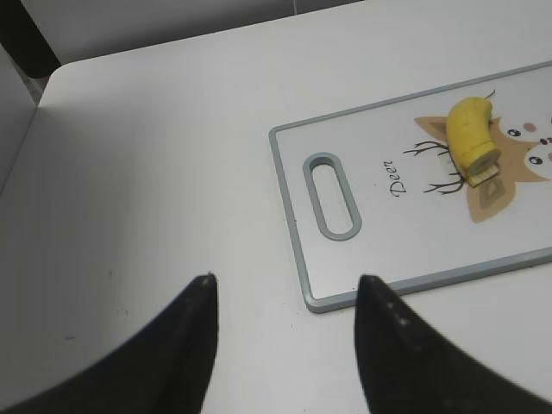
**How much do the fingers need to go left or right to get in line with the board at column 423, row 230? Give it in centimeters. Use a full sentence.**
The TCP must translate sideways to align with the board, by 12.2 cm right.

**how far away is the board from the camera in this shot
Give it in centimeters. Use a full sentence.**
The camera is separated from the board by 36.7 cm.

